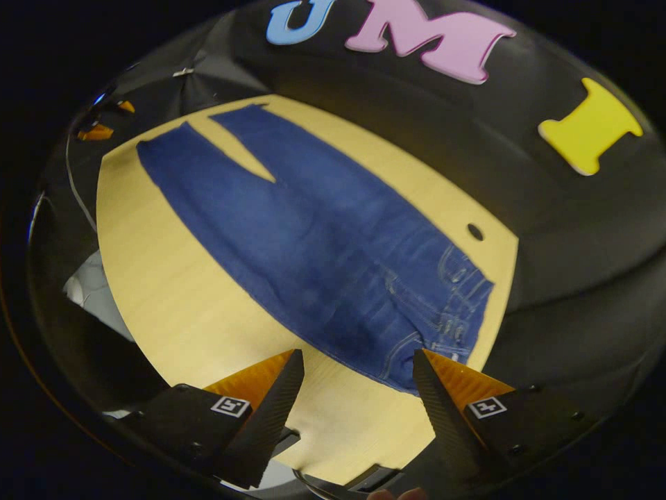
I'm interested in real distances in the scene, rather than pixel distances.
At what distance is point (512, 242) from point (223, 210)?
2.182ft

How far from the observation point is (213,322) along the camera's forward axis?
0.235m

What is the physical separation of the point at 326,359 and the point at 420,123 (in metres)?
0.604

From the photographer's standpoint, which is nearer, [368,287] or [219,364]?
[219,364]

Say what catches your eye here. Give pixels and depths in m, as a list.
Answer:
- waist [460, 306]: 0.290 m

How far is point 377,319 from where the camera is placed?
0.864 ft

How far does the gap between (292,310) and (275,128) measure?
50.4 cm

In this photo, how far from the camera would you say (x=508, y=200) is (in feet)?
1.442

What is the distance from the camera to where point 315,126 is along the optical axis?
54.8cm

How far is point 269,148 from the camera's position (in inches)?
16.61

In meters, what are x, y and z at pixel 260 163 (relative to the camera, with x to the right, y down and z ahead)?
(-0.148, -0.194, 0.398)

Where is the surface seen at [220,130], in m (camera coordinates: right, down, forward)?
(-0.312, -0.358, 0.459)

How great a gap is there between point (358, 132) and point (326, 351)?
63.4 centimetres

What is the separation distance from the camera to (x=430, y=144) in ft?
1.600

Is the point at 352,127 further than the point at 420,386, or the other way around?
the point at 352,127

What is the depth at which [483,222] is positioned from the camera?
46.1 cm

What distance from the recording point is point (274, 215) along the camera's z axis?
1.077 ft

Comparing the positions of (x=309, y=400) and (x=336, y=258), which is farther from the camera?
(x=336, y=258)
